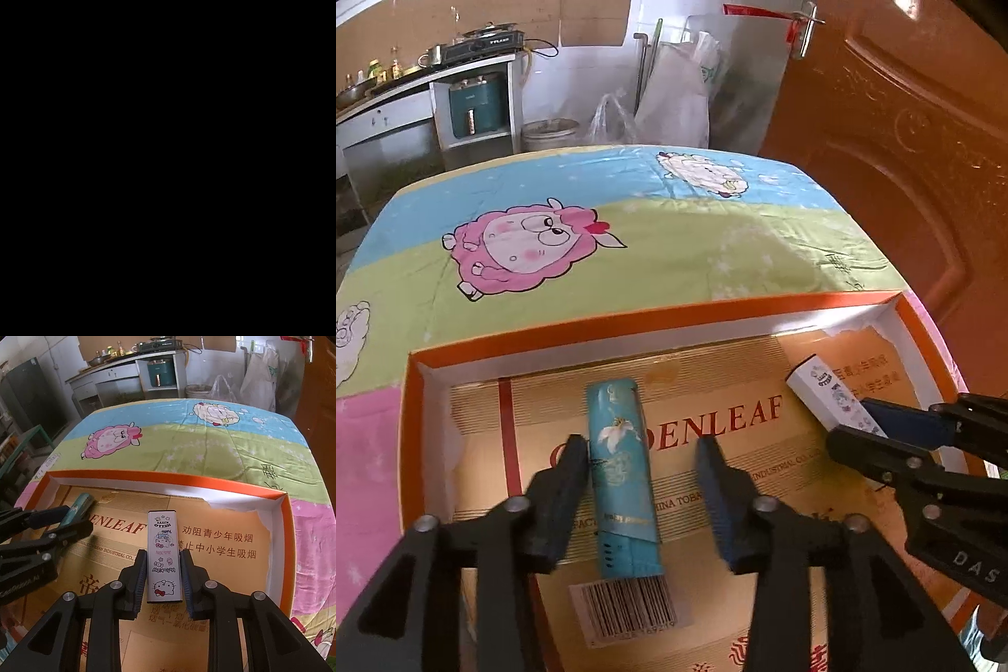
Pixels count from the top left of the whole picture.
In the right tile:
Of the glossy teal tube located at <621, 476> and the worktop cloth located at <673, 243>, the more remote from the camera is the worktop cloth.
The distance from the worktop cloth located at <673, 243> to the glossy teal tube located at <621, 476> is 160 millimetres.
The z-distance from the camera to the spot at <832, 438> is 130 millimetres.
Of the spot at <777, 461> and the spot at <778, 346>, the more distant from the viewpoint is the spot at <778, 346>.
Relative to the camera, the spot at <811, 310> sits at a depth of 169 millimetres.
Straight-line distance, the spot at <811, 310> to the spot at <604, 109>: 996 millimetres.
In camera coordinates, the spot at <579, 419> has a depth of 129 millimetres.
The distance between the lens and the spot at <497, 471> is 108 millimetres.
